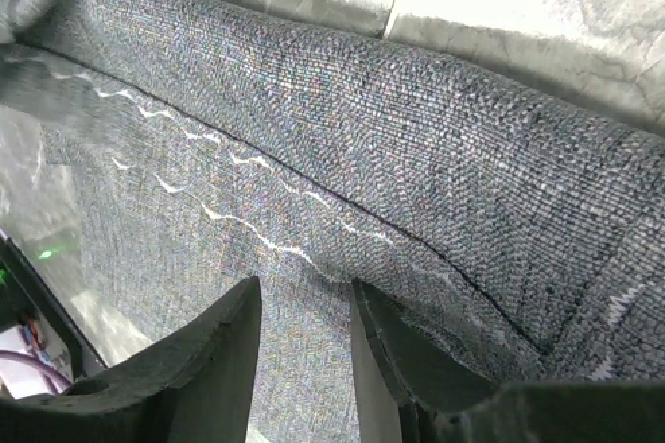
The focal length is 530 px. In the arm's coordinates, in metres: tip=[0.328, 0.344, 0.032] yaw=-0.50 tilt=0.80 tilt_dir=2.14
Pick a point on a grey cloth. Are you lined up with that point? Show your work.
Grey cloth: pixel (559, 243)
Where the gripper would land, going straight down: (316, 284)
Error right in the picture ≈ 0.064 m
Error up in the picture ≈ 0.043 m
Picture right, in the arm's axes = (cos(yaw), sin(yaw)) = (cos(-0.50), sin(-0.50)) = (0.878, -0.479)
Picture up, in the arm's axes = (-sin(yaw), cos(yaw)) = (0.479, 0.878)
Move = error right × picture right + error up × picture up = 0.064 × (0.878, -0.479) + 0.043 × (0.479, 0.878) = (0.077, 0.007) m
New position = tip + move = (0.328, 0.344) + (0.077, 0.007) = (0.405, 0.351) m
Length of the move = √(0.077² + 0.007²) = 0.077 m
Lined up (within 0.02 m)? 0.077 ≥ 0.02, so no
